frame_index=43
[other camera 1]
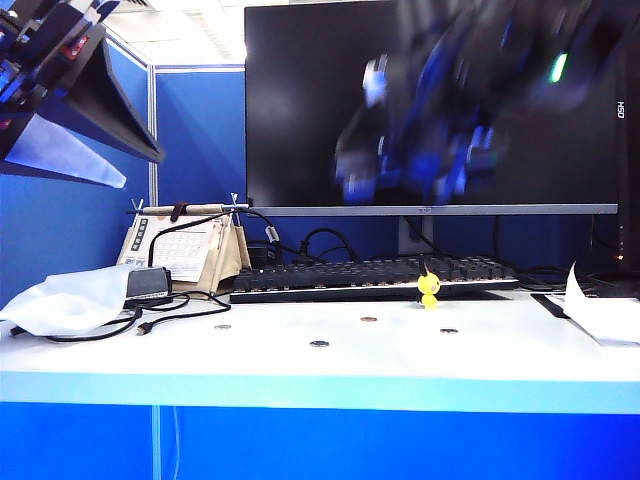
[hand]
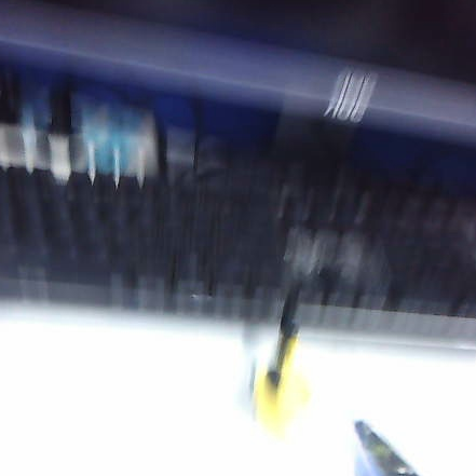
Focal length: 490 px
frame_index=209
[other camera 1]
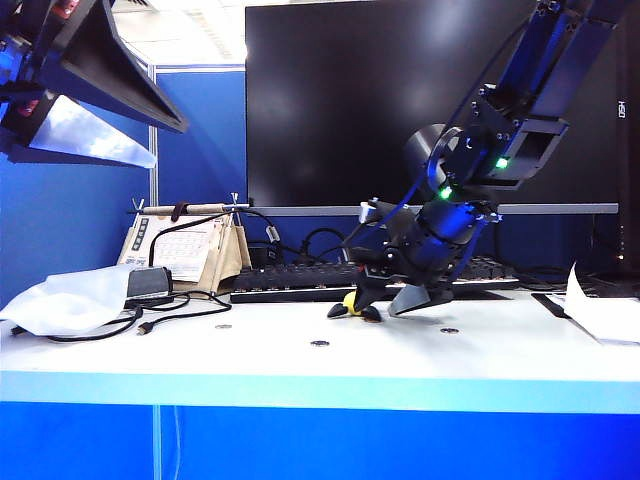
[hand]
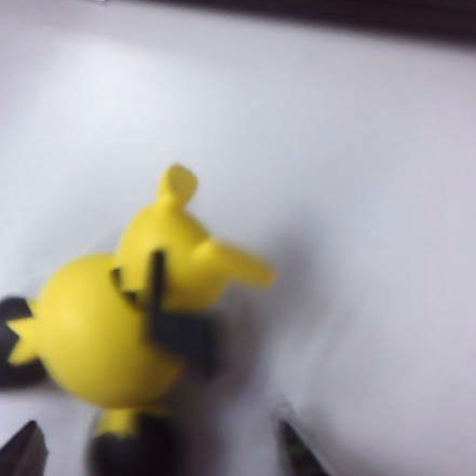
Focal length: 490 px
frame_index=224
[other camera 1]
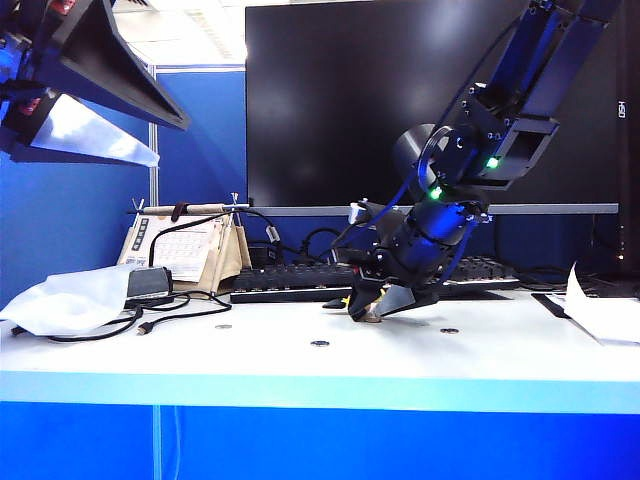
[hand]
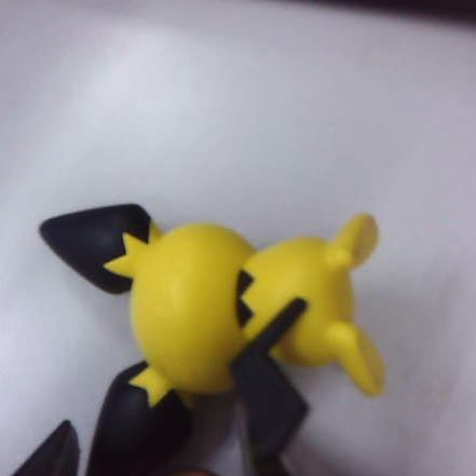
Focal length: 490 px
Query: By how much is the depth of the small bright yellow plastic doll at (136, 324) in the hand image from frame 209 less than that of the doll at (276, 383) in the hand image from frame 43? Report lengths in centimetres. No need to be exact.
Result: 17
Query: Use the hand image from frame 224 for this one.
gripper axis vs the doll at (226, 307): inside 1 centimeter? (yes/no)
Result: no
